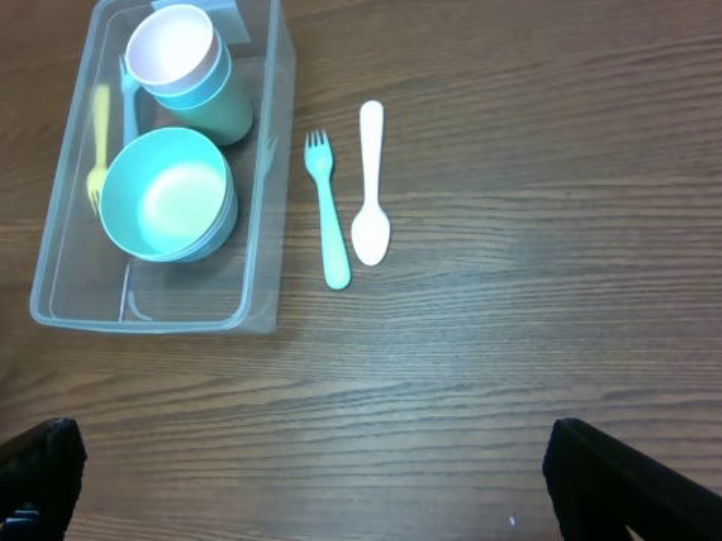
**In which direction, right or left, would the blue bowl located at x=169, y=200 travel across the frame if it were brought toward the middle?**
Right.

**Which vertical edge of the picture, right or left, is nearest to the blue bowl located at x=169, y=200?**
Left.

